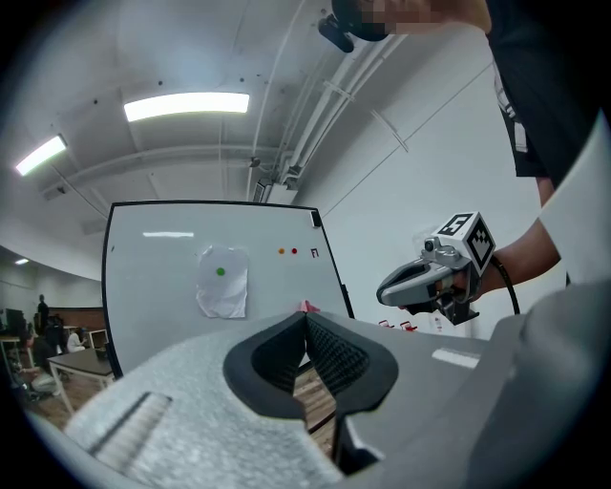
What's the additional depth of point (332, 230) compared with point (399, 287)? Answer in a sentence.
Along the optical axis, point (332, 230) lies beyond point (399, 287) by 210 centimeters.
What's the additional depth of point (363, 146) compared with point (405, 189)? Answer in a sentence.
Along the optical axis, point (363, 146) lies beyond point (405, 189) by 35 centimeters.
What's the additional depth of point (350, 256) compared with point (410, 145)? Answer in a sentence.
Along the optical axis, point (350, 256) lies beyond point (410, 145) by 85 centimeters.
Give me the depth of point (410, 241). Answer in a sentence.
In this image, the depth of point (410, 241) is roughly 129 centimeters.
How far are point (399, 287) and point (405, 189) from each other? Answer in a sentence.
The distance from point (399, 287) to point (405, 189) is 156 centimeters.
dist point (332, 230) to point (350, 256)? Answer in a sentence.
Point (332, 230) and point (350, 256) are 53 centimeters apart.
